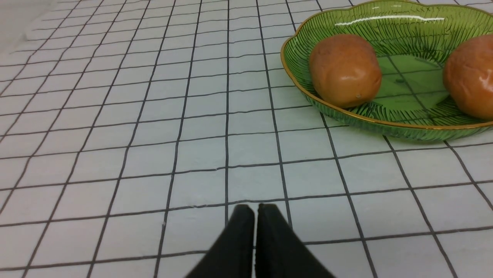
The potato near (x=344, y=68) — depth in cm? No need to be exact. Reply in plain English.
In this image, the depth of the potato near (x=344, y=68) is roughly 31 centimetres.
Is the potato near (x=344, y=68) more than 8.2 centimetres in width? True or false?
False.
